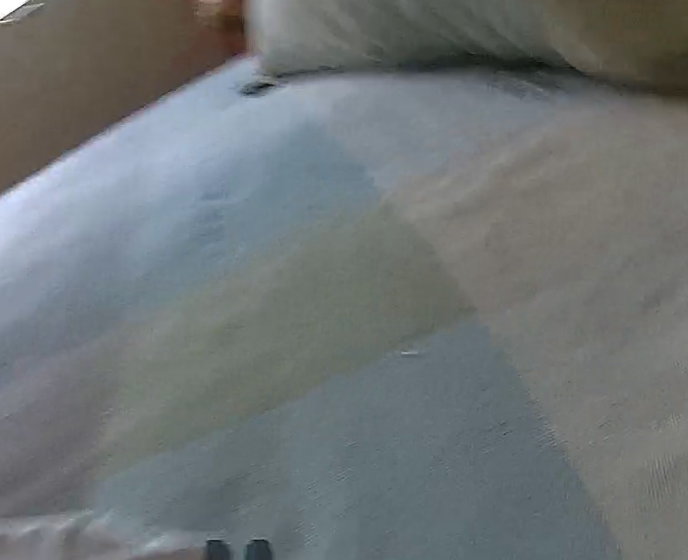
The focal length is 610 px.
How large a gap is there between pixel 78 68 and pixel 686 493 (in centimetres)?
232.2

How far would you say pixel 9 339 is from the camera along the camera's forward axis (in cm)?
40.8

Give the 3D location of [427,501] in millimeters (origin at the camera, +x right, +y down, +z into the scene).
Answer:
(26, 63, 170)

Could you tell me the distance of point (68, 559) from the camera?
7.38 inches

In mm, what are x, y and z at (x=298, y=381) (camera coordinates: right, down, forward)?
(-18, 40, 239)

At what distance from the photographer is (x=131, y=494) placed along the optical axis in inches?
8.52

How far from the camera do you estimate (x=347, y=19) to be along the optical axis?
55.4 cm

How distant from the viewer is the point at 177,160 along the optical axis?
0.63m

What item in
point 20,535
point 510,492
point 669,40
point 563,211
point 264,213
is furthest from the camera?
point 264,213

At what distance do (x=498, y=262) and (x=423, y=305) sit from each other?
0.04 meters

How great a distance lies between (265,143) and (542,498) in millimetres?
430

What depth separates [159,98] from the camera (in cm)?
213.7

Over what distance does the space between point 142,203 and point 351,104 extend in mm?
206

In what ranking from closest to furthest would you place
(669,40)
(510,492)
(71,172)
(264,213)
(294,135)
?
(510,492)
(669,40)
(264,213)
(294,135)
(71,172)

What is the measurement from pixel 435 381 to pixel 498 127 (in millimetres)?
213

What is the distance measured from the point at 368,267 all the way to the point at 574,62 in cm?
21.5

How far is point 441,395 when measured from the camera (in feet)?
0.67

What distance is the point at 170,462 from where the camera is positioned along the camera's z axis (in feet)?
0.73

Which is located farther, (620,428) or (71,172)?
(71,172)

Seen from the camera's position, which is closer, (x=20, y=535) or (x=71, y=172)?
(x=20, y=535)

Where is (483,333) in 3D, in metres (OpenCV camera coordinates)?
(0.052, 0.018, 0.223)

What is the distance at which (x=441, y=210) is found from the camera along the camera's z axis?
0.31 m
